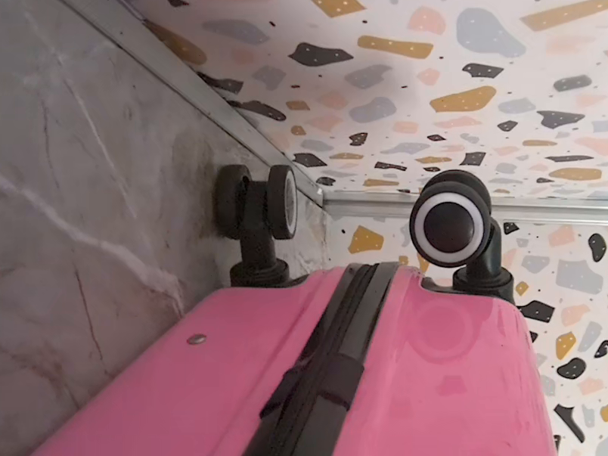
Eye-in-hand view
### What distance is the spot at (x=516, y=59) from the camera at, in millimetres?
337 millimetres

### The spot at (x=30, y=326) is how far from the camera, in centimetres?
23.1 centimetres

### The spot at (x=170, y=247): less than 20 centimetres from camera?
No

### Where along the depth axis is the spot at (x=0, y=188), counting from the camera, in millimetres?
220 millimetres

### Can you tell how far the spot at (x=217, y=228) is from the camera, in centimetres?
40.3 centimetres

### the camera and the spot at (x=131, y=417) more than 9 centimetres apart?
Yes

